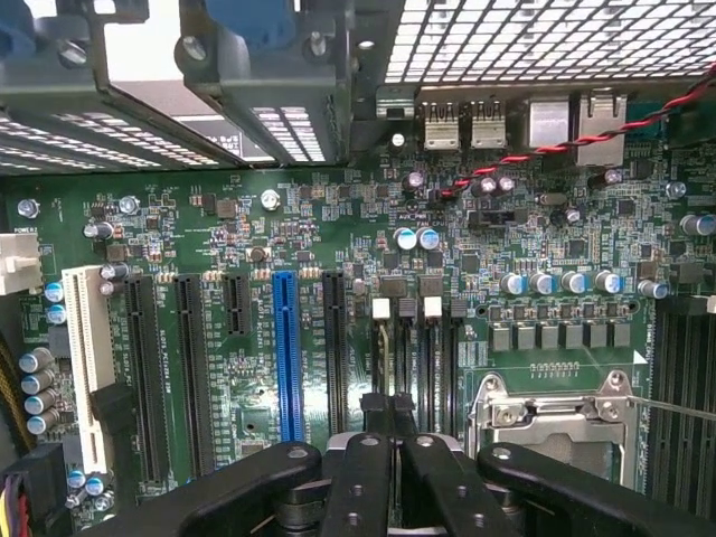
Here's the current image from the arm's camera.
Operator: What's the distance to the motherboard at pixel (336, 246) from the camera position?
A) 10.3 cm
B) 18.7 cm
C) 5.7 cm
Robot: B
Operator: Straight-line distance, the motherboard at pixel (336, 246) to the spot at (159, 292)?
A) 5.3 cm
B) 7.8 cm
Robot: B
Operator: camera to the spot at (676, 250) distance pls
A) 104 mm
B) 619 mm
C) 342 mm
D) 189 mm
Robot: D
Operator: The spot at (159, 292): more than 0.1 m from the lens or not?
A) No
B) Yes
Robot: B
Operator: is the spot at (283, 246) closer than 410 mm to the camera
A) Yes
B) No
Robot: A
